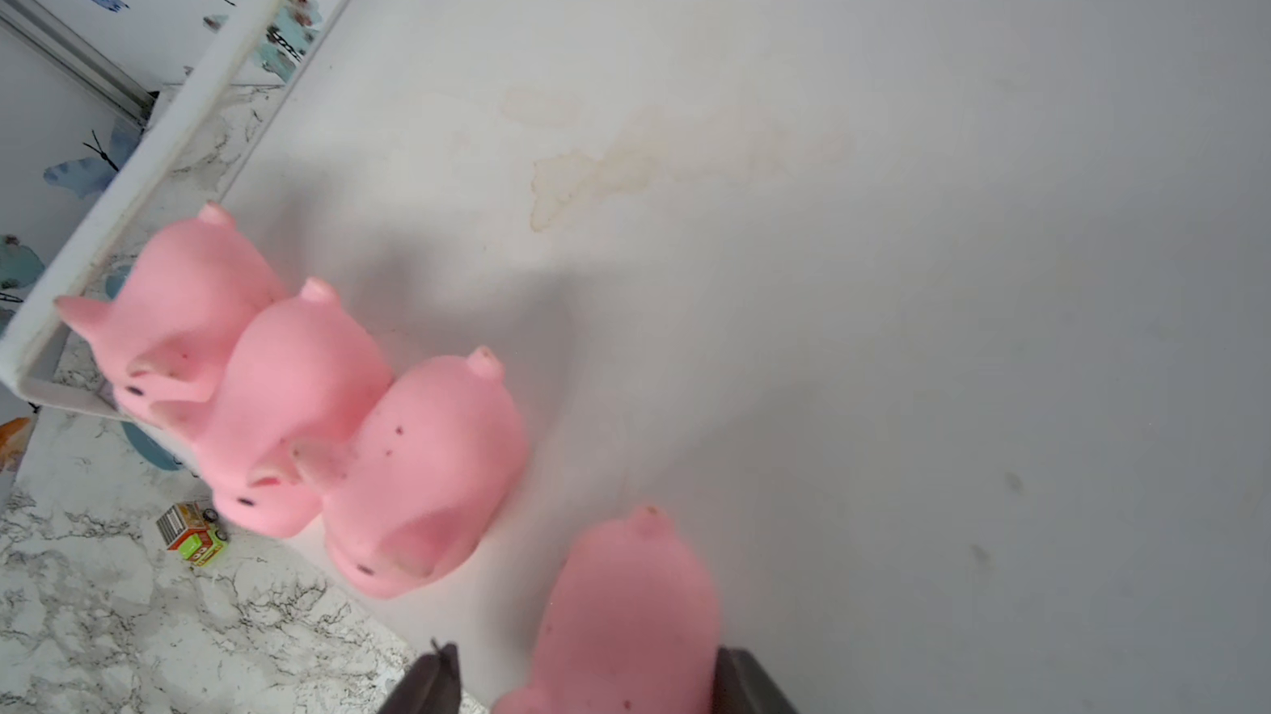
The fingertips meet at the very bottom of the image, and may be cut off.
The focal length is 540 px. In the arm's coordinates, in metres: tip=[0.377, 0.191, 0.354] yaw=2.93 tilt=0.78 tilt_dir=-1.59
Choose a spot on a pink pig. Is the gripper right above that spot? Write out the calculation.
Pink pig: pixel (200, 283)
Going straight down, the gripper lands at: (572, 689)
Gap right in the image ≈ -0.080 m
Gap up in the image ≈ 0.073 m
Image right, in the arm's axes = (cos(yaw), sin(yaw)) = (cos(2.93), sin(2.93)) = (-0.978, 0.210)
Image up, in the arm's axes = (-sin(yaw), cos(yaw)) = (-0.210, -0.978)
Move = gap right × image right + gap up × image up = -0.080 × (-0.978, 0.210) + 0.073 × (-0.210, -0.978) = (0.063, -0.088) m
Goal = tip + move = (0.377, 0.191) + (0.063, -0.088) = (0.440, 0.103) m
Distance to move = √(0.063² + (-0.088)²) = 0.108 m
Lined up (within 0.02 m)? 0.108 ≥ 0.02, so no
